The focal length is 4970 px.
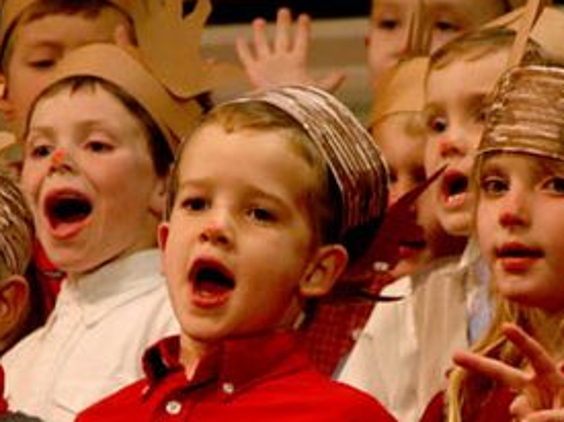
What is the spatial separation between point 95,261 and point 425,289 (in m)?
0.82

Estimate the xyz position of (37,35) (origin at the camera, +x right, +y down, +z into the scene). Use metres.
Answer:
(-0.45, -0.32, 9.19)

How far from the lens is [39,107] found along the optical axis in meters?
8.01

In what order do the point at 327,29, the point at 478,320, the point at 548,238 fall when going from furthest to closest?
the point at 327,29 → the point at 478,320 → the point at 548,238

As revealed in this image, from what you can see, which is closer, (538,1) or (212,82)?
(538,1)

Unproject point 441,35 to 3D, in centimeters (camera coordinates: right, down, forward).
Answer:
(27, -30, 847)

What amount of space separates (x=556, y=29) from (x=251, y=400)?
0.99m

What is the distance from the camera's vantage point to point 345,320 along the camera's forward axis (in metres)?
7.62

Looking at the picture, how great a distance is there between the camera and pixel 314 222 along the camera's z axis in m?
6.14

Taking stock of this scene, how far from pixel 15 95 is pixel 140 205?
122 centimetres

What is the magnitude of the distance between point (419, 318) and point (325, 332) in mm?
503

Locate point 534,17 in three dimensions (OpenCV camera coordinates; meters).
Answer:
(0.31, -0.24, 6.19)

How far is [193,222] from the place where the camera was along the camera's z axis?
6067 mm

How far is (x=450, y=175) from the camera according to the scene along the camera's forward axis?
7.15m

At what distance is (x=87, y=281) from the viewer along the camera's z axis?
7878mm

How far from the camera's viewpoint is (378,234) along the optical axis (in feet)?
20.8

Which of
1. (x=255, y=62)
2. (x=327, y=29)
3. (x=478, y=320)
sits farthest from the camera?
(x=327, y=29)

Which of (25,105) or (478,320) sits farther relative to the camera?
(25,105)

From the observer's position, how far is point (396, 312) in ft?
23.7

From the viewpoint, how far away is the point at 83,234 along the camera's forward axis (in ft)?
25.7

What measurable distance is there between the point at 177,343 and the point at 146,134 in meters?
1.73

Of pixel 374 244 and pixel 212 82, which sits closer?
pixel 374 244

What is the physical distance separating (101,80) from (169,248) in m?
1.81
